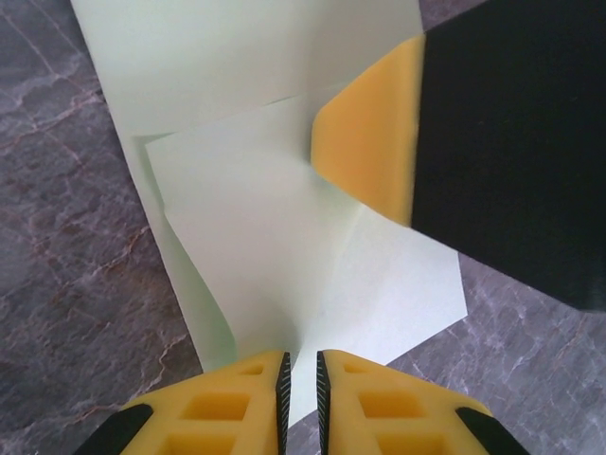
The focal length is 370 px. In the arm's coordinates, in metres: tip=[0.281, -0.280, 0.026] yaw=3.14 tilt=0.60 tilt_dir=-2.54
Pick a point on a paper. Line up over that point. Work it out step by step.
Paper: pixel (308, 272)
Where the gripper would land: (279, 345)
Error right in the picture ≈ 0.009 m
Error up in the picture ≈ 0.021 m
Picture right, in the arm's axes = (cos(yaw), sin(yaw)) = (cos(3.14), sin(3.14)) = (-1.000, 0.002)
Picture up, in the arm's axes = (-sin(yaw), cos(yaw)) = (-0.002, -1.000)
Move = error right × picture right + error up × picture up = 0.009 × (-1.000, 0.002) + 0.021 × (-0.002, -1.000) = (-0.009, -0.021) m
New position = tip + move = (0.281, -0.280) + (-0.009, -0.021) = (0.272, -0.301) m
Length of the move = √((-0.009)² + (-0.021)²) = 0.023 m
Lined up to begin with (within 0.02 m)? 0.023 ≥ 0.02, so no
